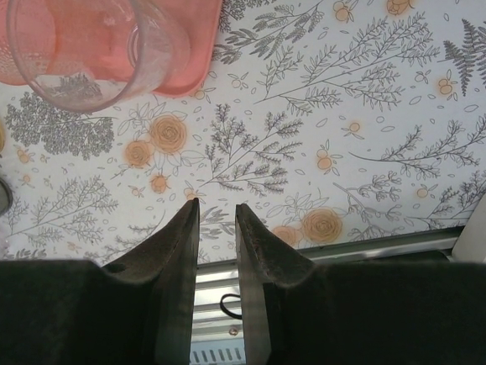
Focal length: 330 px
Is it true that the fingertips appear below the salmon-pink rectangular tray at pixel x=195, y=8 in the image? yes
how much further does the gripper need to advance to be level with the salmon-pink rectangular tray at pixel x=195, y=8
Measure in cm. approximately 21.7 cm
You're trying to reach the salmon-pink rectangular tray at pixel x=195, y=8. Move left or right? left
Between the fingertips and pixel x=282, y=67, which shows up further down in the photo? the fingertips
